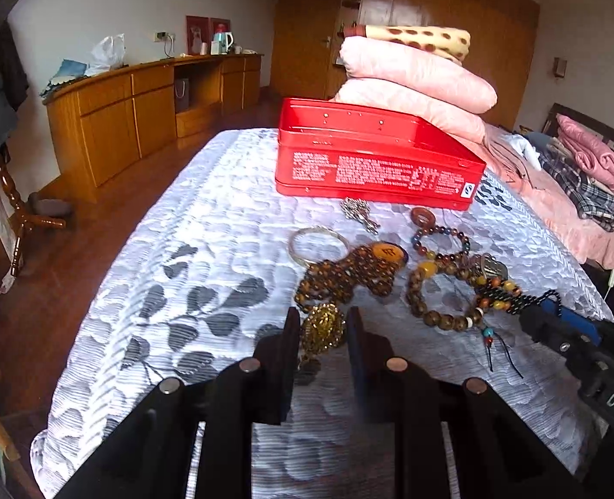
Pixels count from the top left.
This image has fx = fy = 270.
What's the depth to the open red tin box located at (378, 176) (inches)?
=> 10.3
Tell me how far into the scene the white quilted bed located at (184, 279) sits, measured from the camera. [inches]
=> 7.0
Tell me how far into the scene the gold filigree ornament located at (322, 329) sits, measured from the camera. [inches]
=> 4.7
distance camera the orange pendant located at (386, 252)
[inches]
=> 8.2
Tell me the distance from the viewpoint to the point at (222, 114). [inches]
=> 82.3
